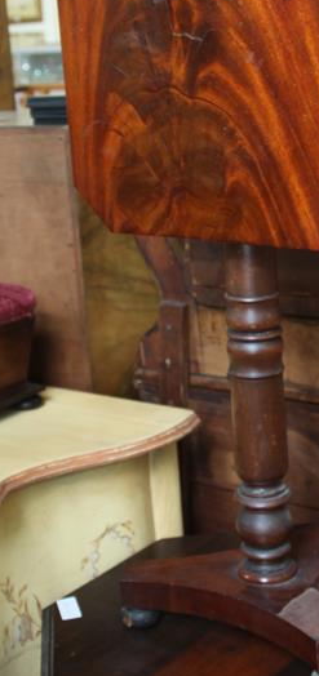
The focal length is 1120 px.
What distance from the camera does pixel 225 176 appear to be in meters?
1.15

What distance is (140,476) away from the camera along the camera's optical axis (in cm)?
171

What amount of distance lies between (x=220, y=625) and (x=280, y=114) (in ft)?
2.22

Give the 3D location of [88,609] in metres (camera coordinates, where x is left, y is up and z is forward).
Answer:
(0.10, -0.37, 1.52)

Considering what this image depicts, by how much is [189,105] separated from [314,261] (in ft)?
1.64

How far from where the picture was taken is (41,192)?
6.06 ft

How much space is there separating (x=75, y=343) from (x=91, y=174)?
24.8 inches

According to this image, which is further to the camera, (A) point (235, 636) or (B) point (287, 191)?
(A) point (235, 636)

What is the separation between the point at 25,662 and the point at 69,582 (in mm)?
136

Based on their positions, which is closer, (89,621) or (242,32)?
(242,32)

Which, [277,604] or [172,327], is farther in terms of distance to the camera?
[172,327]

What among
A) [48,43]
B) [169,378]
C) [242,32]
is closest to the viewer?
[242,32]

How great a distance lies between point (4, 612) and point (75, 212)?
64 centimetres

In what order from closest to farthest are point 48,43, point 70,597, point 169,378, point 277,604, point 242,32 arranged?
point 242,32, point 277,604, point 70,597, point 169,378, point 48,43

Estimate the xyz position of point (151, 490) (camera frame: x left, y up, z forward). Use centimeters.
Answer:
(1, -23, 171)

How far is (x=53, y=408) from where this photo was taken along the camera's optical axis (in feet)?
5.86

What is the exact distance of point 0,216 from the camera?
1.92 metres

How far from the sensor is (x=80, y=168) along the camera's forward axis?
132 cm

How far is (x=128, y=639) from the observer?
1.43 metres

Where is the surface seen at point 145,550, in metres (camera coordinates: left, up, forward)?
(0.02, -0.31, 1.63)

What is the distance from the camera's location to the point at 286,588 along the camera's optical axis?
4.32 ft

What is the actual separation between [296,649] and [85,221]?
2.73 ft

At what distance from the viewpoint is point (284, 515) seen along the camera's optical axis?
1.32 meters
